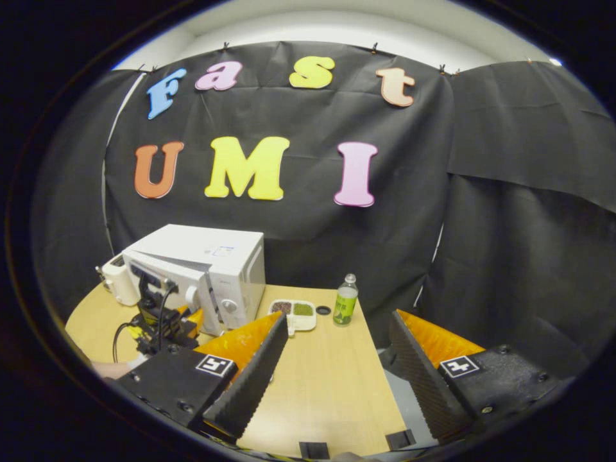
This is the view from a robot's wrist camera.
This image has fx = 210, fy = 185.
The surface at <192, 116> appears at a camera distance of 0.69 m.
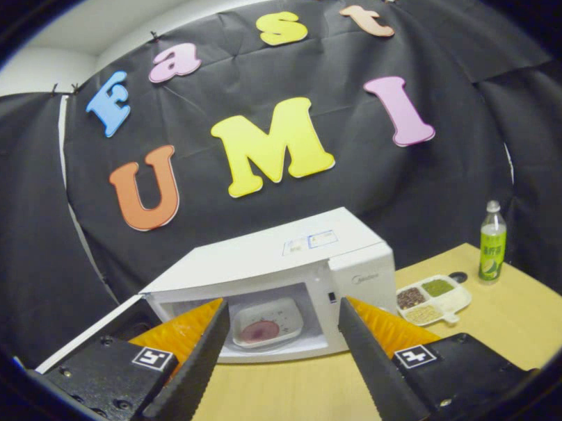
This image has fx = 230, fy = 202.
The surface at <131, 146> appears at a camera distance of 0.69 m.
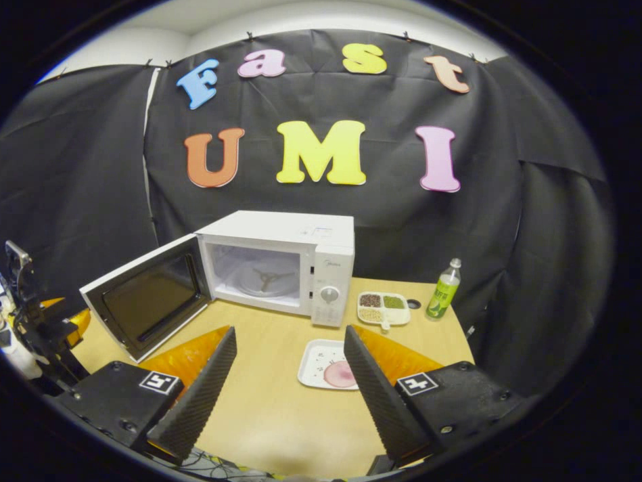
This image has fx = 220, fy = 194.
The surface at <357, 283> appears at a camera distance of 0.76 m.
